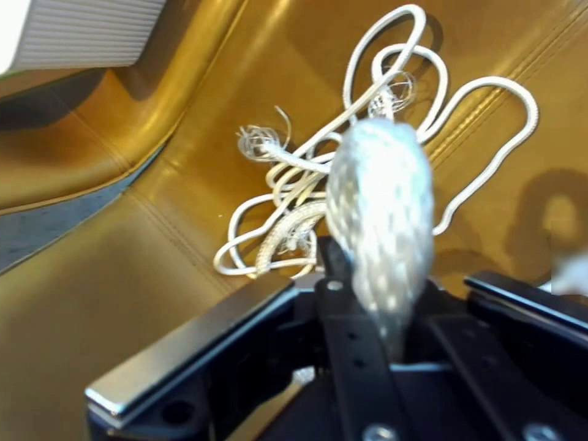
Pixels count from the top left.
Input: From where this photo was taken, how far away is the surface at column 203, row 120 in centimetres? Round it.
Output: 46
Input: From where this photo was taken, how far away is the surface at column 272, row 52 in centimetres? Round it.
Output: 42
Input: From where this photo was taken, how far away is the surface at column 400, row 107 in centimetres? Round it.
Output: 39
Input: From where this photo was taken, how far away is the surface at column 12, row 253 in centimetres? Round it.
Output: 61
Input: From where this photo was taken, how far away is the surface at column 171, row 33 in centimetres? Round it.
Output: 45
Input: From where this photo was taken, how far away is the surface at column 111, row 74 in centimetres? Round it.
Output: 49
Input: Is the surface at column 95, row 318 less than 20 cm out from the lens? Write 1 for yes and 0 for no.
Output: 0
